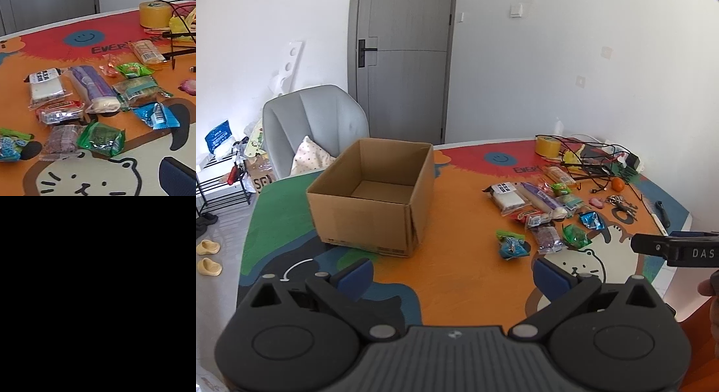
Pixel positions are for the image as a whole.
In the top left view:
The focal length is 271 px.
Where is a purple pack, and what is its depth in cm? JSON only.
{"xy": [62, 143], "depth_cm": 33.2}
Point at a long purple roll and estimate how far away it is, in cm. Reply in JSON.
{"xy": [93, 88], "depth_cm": 40.0}
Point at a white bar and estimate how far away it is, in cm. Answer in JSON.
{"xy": [47, 88], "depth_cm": 43.7}
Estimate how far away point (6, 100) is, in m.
0.461
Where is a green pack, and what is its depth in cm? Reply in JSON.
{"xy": [101, 139], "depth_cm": 31.9}
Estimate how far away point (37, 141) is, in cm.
37.2
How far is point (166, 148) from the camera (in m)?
0.331
